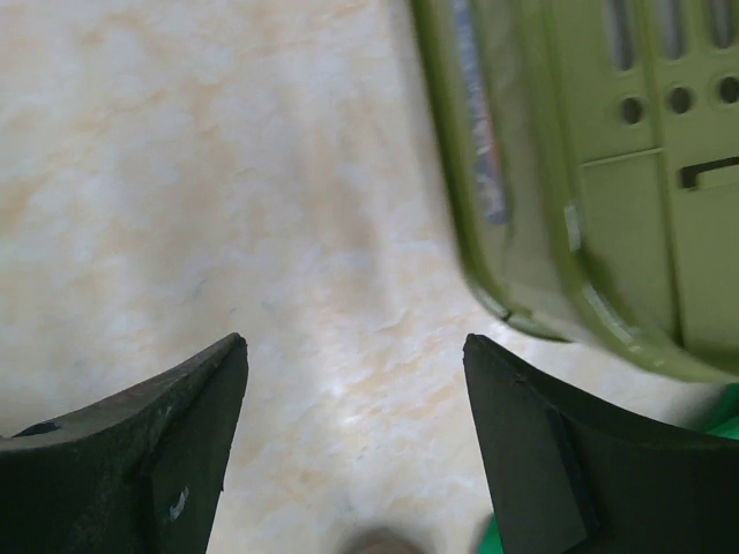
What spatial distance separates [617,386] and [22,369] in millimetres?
428

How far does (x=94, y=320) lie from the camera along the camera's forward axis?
0.323 m

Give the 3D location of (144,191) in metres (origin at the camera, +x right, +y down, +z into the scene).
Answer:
(-0.156, -0.062, 0.312)

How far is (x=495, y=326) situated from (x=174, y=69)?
10.96 inches

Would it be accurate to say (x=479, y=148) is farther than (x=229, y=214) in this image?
No

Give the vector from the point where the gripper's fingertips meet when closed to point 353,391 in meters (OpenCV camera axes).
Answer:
(-0.007, 0.058, 0.171)

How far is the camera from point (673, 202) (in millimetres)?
152

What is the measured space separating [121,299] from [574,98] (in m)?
0.308

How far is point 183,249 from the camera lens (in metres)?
0.315

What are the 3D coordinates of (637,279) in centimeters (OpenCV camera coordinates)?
(9.3, 0.0, 15.5)

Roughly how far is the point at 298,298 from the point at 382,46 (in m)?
0.176

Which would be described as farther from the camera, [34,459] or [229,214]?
[229,214]

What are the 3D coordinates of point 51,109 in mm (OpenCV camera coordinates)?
(-220, -119, 309)

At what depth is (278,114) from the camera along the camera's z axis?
30.2 centimetres

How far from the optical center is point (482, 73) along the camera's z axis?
194 millimetres

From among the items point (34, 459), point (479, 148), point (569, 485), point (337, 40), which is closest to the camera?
point (34, 459)

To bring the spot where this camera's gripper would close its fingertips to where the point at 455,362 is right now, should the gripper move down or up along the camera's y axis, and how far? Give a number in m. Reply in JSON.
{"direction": "down", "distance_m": 0.037}

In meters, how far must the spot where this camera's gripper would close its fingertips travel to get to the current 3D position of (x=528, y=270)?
0.091

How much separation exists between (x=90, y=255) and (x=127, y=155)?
0.076 metres

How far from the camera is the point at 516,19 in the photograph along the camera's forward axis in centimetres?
15.5

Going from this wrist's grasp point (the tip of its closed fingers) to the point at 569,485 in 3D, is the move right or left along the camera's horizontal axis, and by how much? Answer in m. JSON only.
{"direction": "right", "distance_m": 0.038}

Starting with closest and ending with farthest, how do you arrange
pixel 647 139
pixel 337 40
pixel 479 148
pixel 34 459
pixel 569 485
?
pixel 34 459 < pixel 569 485 < pixel 647 139 < pixel 479 148 < pixel 337 40

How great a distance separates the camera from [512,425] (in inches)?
4.09

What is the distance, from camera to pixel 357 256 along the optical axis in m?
0.310

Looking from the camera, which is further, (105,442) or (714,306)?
(714,306)

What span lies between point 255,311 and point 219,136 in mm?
121

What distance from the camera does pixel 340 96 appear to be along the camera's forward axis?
299mm
